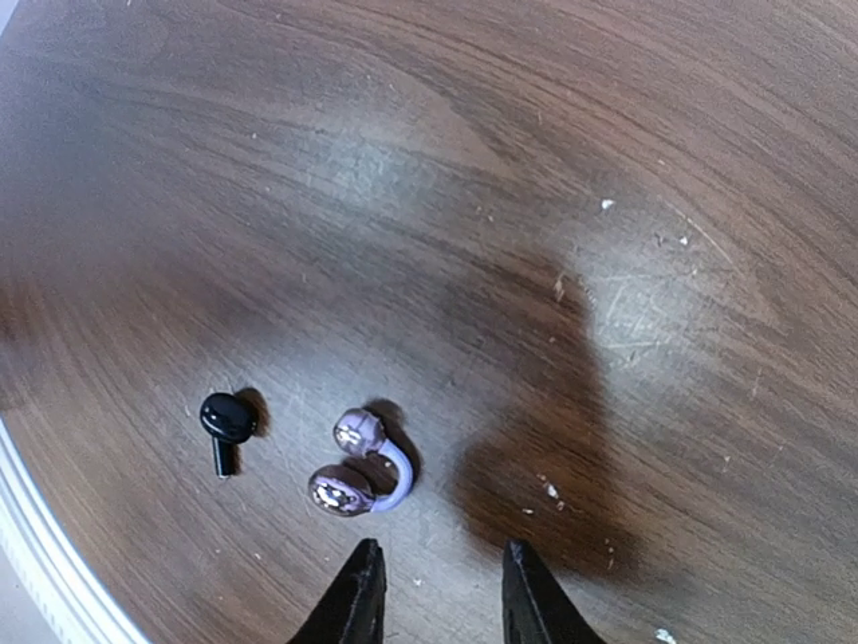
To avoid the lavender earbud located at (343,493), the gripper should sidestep right.
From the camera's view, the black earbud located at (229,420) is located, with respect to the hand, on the left.
